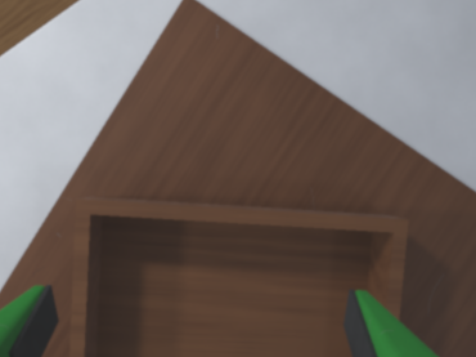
What advance is still needed to bring the fingertips level with the surface at <293, 170>? A rough figure will do.
0.15 meters
What is the up/down distance the TCP must travel in the tool frame to align with the surface at <450, 97>? A rough figure will do.
0.02 meters up
lateral offset of the surface at <450, 97> from the gripper fingers? A rough figure will do.
0.15 meters to the right
